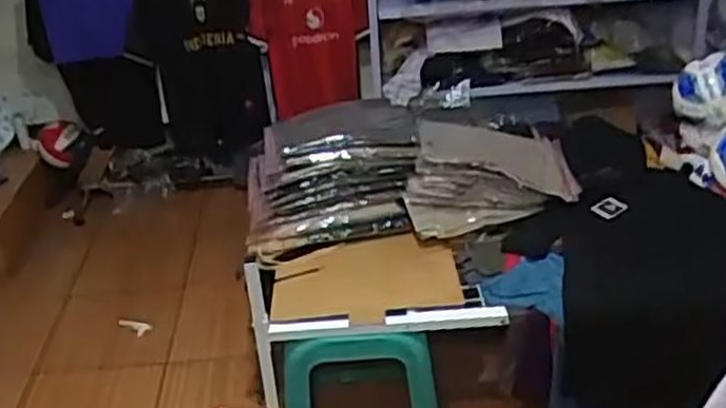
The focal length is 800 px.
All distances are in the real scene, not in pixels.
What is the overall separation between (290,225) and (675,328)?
0.86m

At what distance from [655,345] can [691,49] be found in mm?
1351

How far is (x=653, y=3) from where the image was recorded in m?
2.53

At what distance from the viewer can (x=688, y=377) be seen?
161.6 centimetres

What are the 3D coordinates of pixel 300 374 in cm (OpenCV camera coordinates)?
(-13.1, 35.7, 166.7)

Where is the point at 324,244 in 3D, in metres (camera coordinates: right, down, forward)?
(-0.091, 0.094, 1.883)

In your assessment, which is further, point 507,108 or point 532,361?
point 507,108

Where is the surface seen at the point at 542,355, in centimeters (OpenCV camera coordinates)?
(36.8, 31.1, 164.1)

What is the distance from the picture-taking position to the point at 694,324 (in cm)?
160.9

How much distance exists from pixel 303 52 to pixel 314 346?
1391 mm

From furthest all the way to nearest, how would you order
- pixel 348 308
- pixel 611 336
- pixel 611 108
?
pixel 611 108 > pixel 348 308 > pixel 611 336

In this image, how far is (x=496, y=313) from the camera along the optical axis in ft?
5.27

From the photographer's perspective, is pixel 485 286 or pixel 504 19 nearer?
pixel 485 286

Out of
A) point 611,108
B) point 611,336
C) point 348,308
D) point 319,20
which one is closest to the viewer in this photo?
point 611,336

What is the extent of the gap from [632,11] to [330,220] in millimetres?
1308

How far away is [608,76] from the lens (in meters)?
2.73

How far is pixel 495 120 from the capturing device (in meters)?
2.85

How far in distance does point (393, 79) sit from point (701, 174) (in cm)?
108.8

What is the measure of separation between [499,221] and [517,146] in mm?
290

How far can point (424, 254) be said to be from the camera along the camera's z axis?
5.992 feet

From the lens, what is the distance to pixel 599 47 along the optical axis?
264.9cm

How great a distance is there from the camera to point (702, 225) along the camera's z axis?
1734 mm

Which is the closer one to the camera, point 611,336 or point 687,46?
point 611,336
